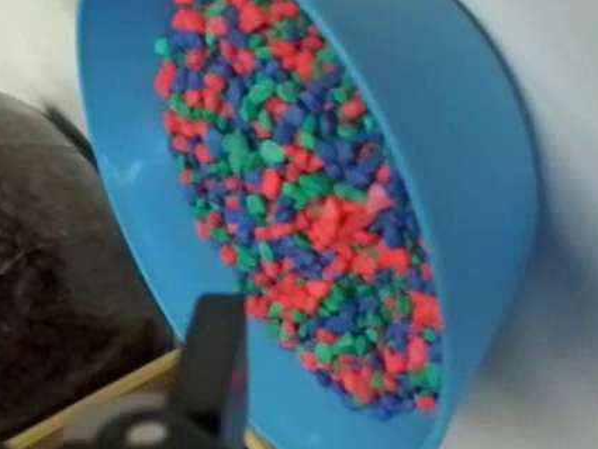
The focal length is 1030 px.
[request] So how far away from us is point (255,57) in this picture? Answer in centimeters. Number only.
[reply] 30.2
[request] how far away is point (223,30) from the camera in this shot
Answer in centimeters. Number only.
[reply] 30.9
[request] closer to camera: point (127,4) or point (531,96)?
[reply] point (531,96)
